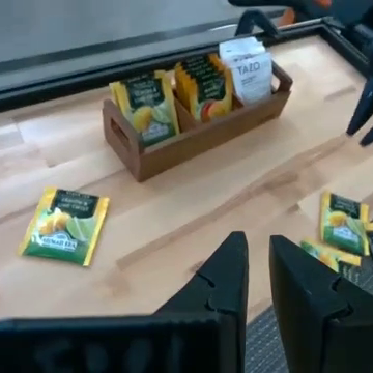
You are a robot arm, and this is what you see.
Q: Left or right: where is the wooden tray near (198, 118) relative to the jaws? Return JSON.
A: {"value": "left"}
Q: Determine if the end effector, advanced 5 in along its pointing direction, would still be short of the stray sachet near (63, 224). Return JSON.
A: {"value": true}
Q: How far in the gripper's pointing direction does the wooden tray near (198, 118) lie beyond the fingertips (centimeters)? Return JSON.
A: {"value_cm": 31.6}
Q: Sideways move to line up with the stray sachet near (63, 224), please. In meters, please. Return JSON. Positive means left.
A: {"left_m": 0.179}
